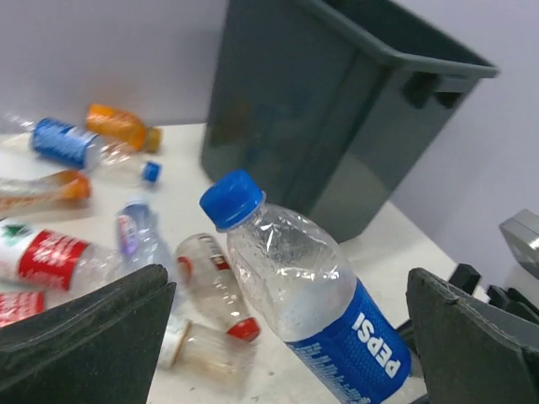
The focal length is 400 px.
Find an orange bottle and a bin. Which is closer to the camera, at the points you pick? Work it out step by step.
Orange bottle: at (114, 123), depth ≈ 62.1 cm
Bin: at (344, 79), depth ≈ 41.9 cm
Depths: 41.9 < 62.1
Answer: bin
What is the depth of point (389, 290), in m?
0.664
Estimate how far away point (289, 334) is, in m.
0.229
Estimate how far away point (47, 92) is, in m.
0.587
